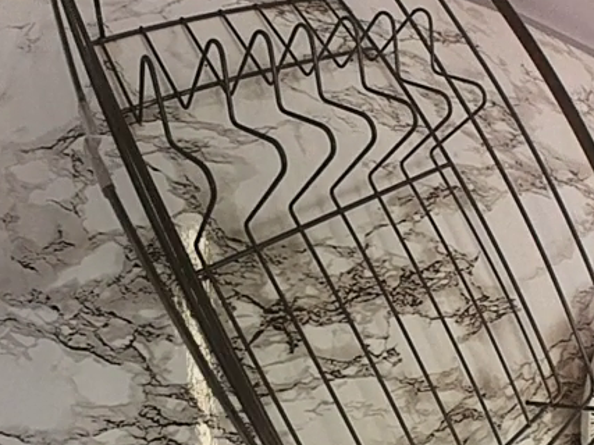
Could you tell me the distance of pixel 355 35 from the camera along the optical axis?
36.1 centimetres

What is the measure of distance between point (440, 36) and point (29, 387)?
0.423 meters

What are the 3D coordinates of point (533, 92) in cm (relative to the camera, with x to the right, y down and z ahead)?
(24.3, -13.9, 43.5)

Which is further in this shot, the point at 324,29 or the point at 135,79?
the point at 324,29

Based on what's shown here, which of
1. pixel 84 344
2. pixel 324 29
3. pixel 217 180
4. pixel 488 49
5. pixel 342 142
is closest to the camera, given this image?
pixel 84 344

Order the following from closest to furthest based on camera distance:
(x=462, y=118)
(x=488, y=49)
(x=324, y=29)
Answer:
(x=324, y=29) → (x=462, y=118) → (x=488, y=49)

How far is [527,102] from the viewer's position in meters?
0.425

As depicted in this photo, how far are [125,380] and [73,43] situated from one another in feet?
0.713

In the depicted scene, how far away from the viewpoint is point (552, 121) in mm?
433

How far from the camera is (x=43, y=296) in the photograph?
0.223 metres

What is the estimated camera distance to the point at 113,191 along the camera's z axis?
25.4 cm

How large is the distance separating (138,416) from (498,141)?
354 millimetres

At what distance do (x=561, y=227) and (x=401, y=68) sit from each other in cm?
20.2

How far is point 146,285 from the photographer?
24.5 cm

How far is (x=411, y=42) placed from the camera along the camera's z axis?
38.4 cm

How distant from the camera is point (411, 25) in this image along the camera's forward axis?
393mm

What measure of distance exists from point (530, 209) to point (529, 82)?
0.502 feet

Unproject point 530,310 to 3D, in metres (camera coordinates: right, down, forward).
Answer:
(0.188, 0.066, 0.340)

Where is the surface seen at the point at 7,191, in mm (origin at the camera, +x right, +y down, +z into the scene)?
(-163, -22, 232)

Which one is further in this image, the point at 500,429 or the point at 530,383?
the point at 530,383

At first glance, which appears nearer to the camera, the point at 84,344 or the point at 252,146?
the point at 84,344

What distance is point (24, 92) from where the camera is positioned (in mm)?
252

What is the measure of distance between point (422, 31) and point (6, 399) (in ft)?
1.385
